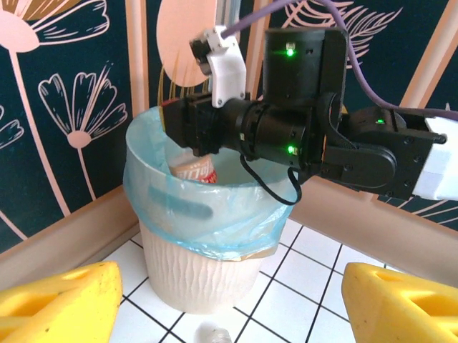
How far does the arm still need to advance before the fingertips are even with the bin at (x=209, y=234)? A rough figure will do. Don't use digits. twenty centimetres
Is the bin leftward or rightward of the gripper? left
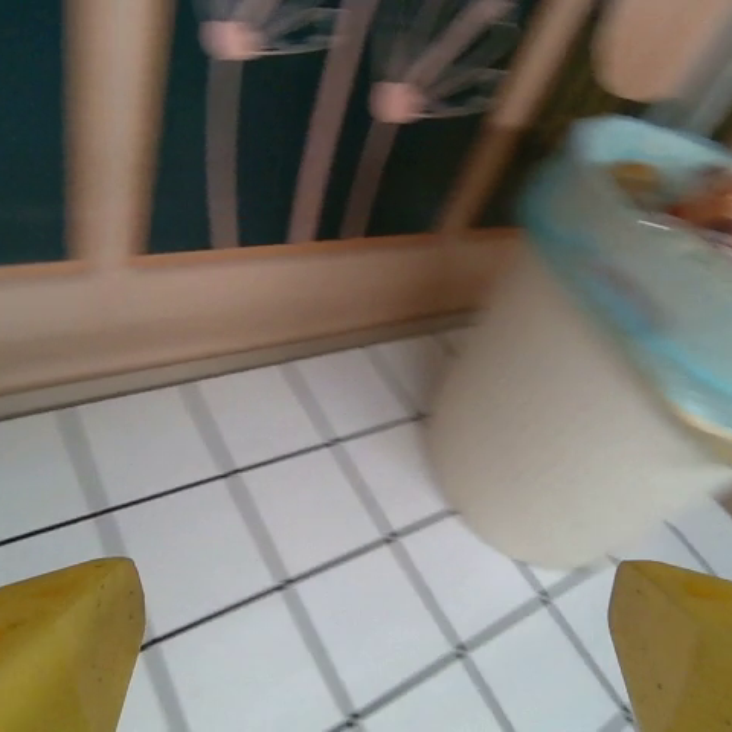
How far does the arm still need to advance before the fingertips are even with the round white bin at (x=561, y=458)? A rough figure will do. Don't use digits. twenty-nine centimetres
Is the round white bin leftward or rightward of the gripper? right
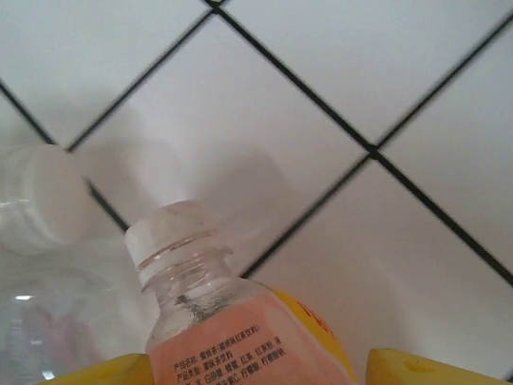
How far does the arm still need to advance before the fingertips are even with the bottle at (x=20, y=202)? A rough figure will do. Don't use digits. five centimetres
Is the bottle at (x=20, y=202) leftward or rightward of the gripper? left
